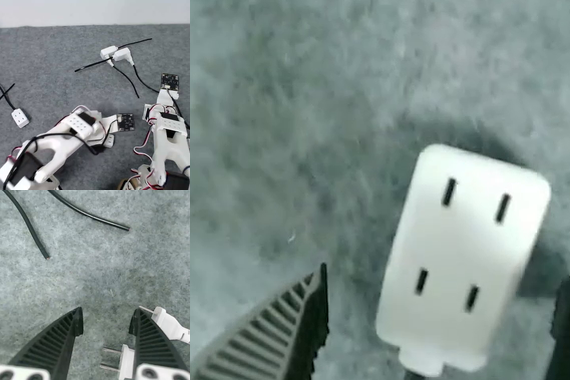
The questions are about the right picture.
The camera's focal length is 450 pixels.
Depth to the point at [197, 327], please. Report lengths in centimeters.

Approximately 15 centimeters.

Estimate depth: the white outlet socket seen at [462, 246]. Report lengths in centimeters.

Approximately 10 centimeters.

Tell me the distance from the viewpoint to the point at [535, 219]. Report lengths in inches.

Approximately 4 inches.

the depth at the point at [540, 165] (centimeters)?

Approximately 12 centimeters.

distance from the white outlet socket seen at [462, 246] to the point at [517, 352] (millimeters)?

Approximately 48 millimeters.

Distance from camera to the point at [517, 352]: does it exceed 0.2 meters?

Nope.

